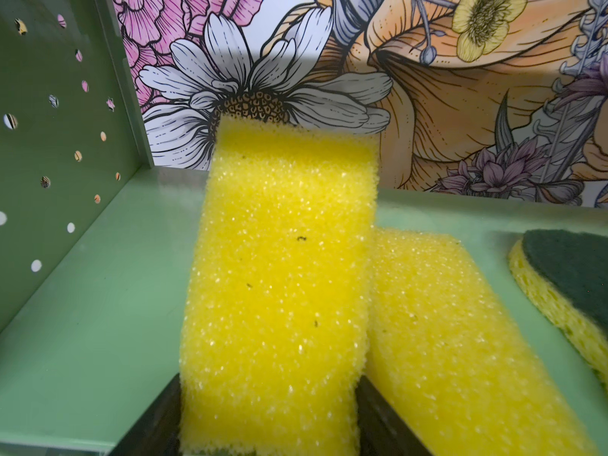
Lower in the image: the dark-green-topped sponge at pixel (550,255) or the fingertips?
The fingertips are lower in the image.
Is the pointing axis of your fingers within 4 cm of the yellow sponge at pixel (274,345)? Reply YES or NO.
YES.
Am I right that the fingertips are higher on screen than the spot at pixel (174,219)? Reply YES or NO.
NO.
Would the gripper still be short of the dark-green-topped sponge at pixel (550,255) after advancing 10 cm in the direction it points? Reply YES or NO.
NO.
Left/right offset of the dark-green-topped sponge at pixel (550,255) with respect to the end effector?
171 mm to the right, roughly.
